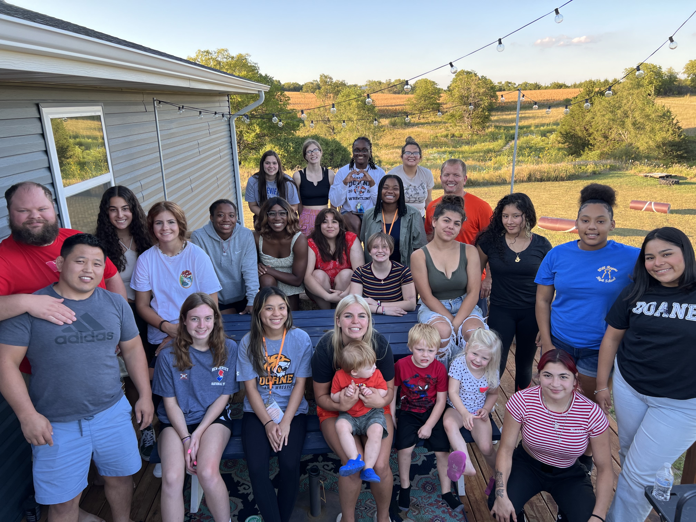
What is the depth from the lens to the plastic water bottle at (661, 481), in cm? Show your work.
Edges: (668, 462), (659, 500)
True span parallel to the image plane ≈ 16.2 cm
Span in the image = sqrt((668 - 659)^2 + (500 - 462)^2) = 39 px
Focal length ≈ 420 px
Distance from the camera = focal length * true span / span in the image = 420 * 16.2 / 39 = 174.5 cm
